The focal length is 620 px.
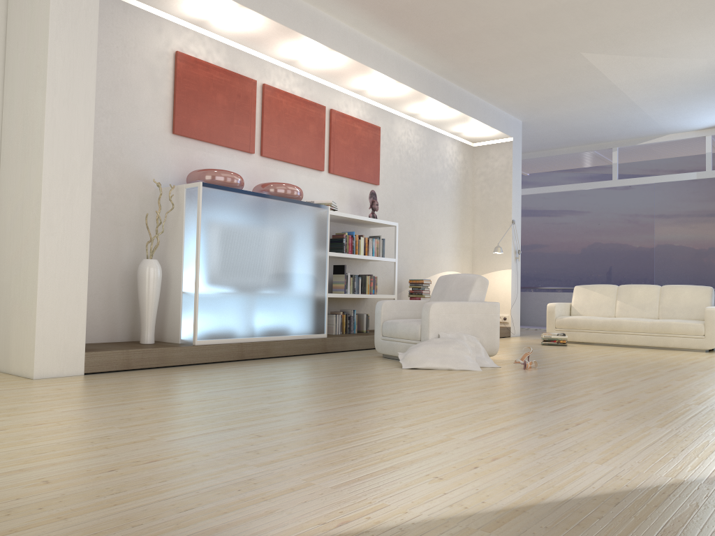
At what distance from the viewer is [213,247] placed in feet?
17.7

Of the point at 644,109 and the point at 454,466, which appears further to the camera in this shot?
the point at 644,109

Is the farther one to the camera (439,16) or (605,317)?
(605,317)

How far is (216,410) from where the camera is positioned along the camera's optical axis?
3.22m

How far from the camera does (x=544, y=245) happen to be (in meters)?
16.4

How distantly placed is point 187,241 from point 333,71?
10.0 feet

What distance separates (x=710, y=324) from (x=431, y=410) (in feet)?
19.2

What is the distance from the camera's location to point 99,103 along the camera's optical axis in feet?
17.4

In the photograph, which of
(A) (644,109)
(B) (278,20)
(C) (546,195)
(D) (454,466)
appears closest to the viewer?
(D) (454,466)

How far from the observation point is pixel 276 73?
6.94 meters

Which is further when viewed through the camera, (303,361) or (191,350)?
(303,361)

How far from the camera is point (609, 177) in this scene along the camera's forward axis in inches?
651

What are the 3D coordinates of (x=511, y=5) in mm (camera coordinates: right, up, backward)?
(1561, 2658, -6276)

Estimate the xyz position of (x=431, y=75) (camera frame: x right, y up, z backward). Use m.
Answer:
(0.98, 2.53, -8.15)

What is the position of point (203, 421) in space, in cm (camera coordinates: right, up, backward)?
(-73, -73, -293)

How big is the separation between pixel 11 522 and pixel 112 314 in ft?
13.0

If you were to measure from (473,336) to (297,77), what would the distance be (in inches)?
144

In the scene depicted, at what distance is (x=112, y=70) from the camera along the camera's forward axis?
5407mm

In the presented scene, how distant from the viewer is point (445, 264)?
9731 mm

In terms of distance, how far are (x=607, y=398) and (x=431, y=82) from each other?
5.38m

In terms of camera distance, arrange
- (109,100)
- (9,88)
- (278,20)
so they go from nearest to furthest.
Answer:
(9,88), (109,100), (278,20)

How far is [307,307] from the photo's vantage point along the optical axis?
6307 mm

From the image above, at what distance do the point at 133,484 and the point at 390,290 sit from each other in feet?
22.1
